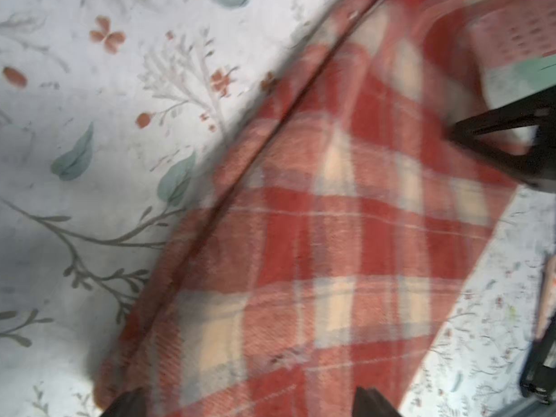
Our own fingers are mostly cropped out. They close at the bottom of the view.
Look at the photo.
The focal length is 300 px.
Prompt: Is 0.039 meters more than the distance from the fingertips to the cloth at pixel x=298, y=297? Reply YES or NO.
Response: NO

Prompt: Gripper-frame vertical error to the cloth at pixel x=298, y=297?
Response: 0.021 meters down

